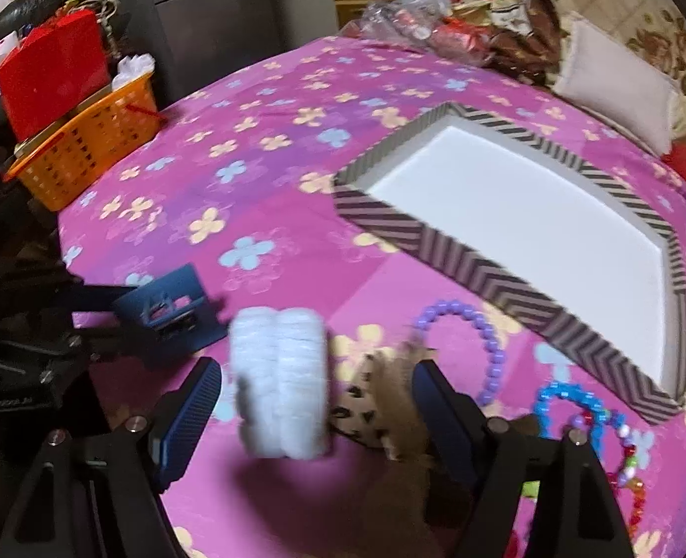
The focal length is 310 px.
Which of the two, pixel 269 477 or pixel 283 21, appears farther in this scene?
pixel 283 21

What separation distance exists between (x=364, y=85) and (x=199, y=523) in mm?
599

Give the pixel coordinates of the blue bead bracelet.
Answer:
(551, 394)

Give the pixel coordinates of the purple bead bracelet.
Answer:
[497, 354]

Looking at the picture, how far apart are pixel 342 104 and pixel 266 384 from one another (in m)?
0.414

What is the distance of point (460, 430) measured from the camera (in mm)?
74

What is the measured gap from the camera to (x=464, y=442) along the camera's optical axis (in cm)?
7.1

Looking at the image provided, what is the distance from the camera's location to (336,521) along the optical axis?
0.121 metres

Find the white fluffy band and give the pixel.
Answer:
[283,379]

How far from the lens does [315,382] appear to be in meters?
0.132

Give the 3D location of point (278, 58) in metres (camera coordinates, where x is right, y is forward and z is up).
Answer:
(-0.145, 0.591, 0.542)

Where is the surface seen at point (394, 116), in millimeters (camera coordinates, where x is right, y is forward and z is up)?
(69, 346, 206)

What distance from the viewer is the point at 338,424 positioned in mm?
152

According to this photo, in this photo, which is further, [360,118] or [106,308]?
[360,118]

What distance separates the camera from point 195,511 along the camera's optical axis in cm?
12.1

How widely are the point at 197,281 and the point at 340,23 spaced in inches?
60.05

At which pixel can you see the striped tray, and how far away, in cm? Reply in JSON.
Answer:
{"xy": [476, 265], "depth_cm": 17.5}

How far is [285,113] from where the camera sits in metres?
0.389

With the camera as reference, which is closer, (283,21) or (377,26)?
(377,26)

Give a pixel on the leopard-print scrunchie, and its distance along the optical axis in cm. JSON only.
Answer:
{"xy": [367, 404], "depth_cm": 15.7}

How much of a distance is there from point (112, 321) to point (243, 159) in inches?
9.01

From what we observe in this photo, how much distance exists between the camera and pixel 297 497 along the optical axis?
0.130 meters
